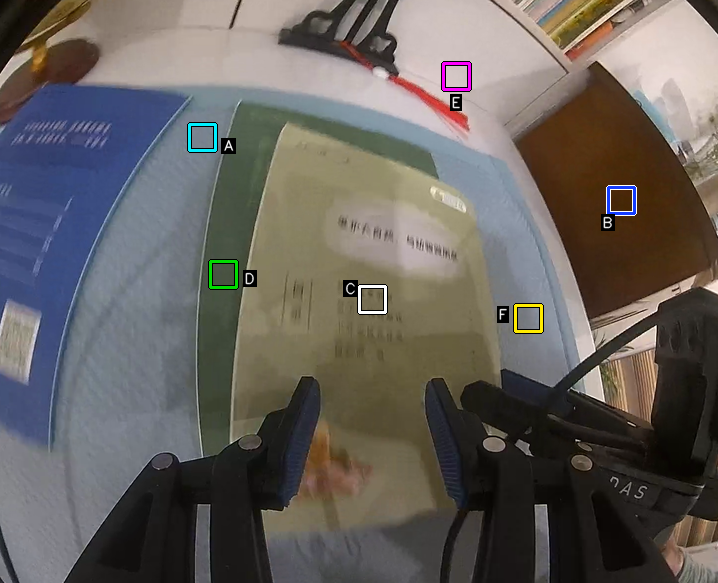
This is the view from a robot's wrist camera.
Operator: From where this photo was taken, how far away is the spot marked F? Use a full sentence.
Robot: Seen from the camera, the spot marked F lies at a depth of 23.9 cm.
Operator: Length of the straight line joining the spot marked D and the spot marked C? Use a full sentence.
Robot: The spot marked D and the spot marked C are 7.8 cm apart.
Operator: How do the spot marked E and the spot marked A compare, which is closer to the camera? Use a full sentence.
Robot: Comparing how far the spot marked E and the spot marked A are from the camera, the nearer is the spot marked A.
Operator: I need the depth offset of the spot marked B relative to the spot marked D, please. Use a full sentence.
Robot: The camera's distance to the spot marked B is greater than its distance to the spot marked D by 17.7 cm.
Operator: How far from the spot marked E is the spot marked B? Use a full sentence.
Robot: The Euclidean distance from the spot marked B to the spot marked E measures 30.8 cm.
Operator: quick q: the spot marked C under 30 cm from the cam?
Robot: yes
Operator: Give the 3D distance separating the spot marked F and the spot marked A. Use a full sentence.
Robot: A string stretched from the spot marked F to the spot marked A would measure 29.0 cm.
